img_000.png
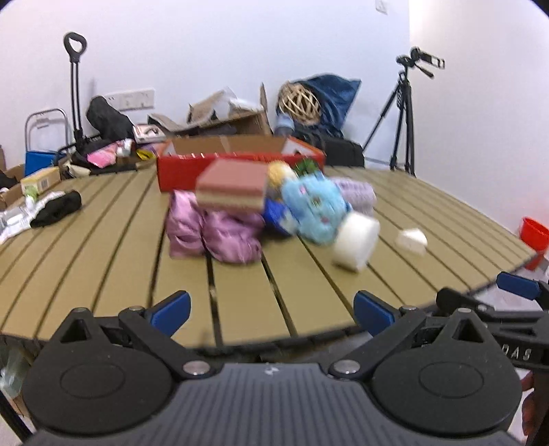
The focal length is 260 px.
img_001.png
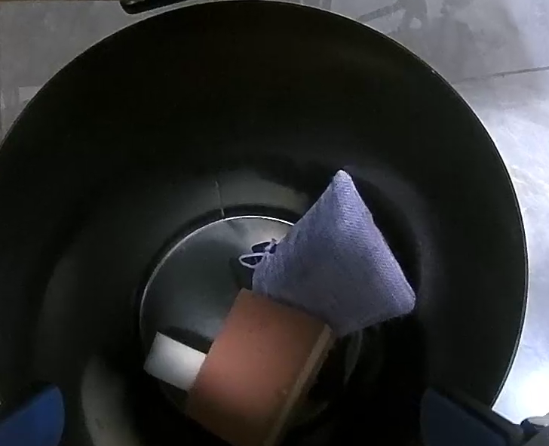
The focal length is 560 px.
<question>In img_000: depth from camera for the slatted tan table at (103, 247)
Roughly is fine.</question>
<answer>28 cm</answer>
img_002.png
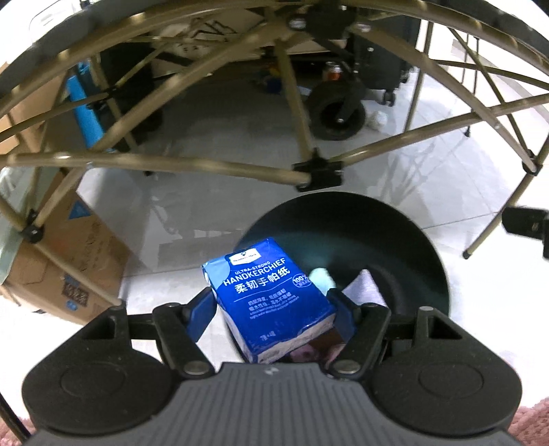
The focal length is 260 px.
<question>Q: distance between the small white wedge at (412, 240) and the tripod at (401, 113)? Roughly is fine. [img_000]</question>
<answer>101 cm</answer>
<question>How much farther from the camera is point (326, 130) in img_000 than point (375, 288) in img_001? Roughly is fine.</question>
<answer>69 cm</answer>
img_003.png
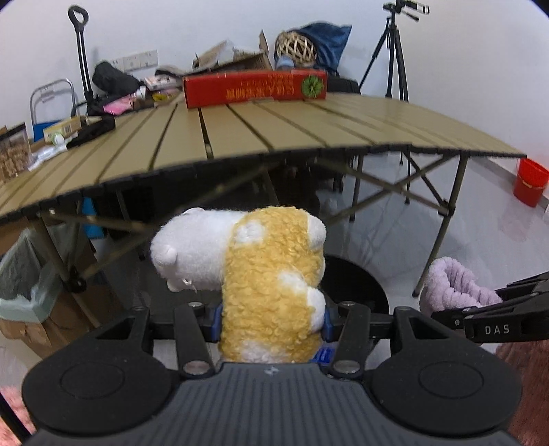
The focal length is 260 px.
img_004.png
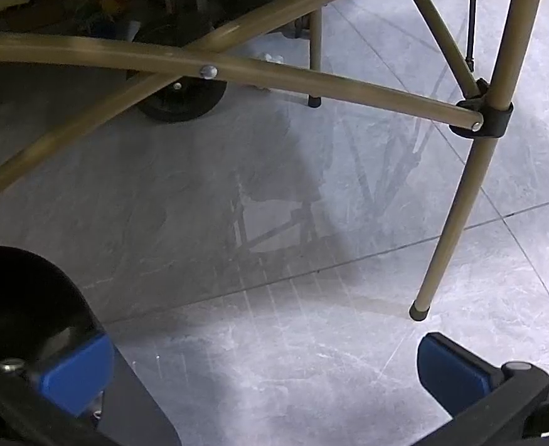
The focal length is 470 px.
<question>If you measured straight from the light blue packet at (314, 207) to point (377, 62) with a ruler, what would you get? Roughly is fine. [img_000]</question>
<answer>135 cm</answer>
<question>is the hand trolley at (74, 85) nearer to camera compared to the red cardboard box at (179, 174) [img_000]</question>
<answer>No</answer>
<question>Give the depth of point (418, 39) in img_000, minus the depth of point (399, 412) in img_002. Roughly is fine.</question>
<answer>103 cm</answer>
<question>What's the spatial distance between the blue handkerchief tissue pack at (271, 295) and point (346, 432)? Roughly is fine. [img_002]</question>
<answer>10 cm</answer>
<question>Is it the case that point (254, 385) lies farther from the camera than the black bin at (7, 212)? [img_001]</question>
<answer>Yes</answer>
